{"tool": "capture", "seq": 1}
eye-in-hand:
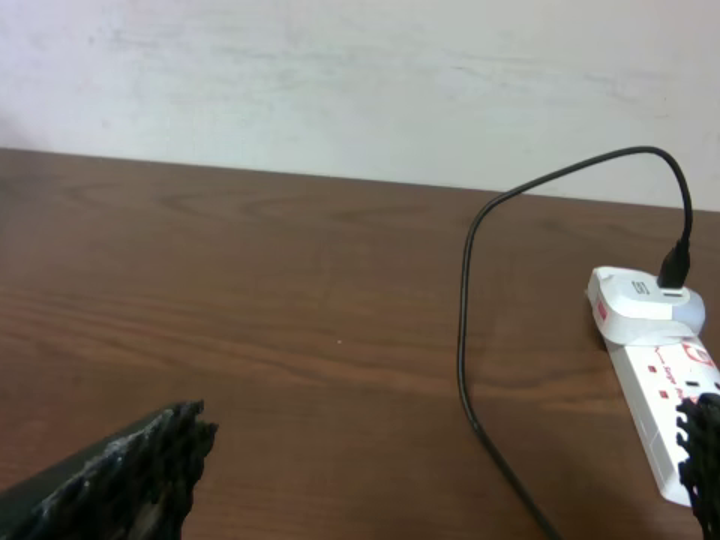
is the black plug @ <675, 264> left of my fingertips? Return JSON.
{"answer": false}
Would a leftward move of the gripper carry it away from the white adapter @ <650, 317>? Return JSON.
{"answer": true}
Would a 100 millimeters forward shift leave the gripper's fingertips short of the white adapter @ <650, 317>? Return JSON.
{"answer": true}
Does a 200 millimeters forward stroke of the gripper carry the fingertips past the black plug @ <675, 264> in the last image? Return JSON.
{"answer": false}
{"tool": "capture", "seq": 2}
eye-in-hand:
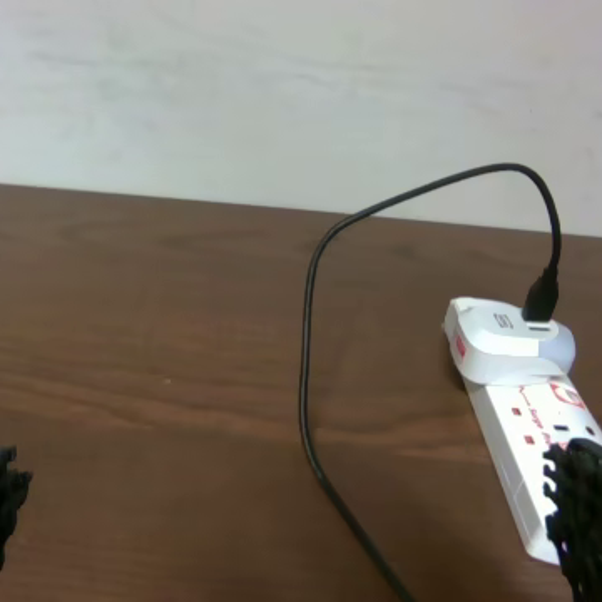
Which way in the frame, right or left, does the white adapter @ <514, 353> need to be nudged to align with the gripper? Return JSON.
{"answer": "left"}
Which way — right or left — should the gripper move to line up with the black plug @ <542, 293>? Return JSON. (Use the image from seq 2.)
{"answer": "right"}
